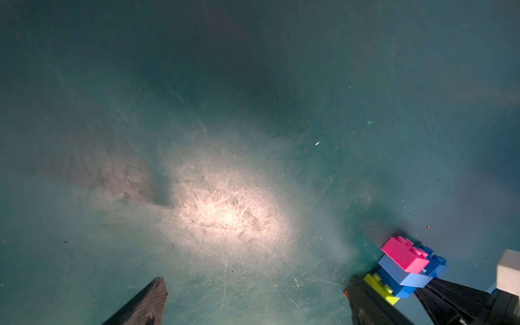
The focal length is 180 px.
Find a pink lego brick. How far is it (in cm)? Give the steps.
Pixel: (407, 255)
Edges: (397, 264), (413, 246)
Size in pixels = √((413 − 397)² + (264 − 246)²) = 24 px
True size ≈ 2.7 cm
Depth = focal length × true size / size in pixels = 180 × 2.7 / 24 = 20.3 cm
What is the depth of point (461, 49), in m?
0.130
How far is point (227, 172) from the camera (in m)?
0.120
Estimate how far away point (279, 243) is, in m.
0.165
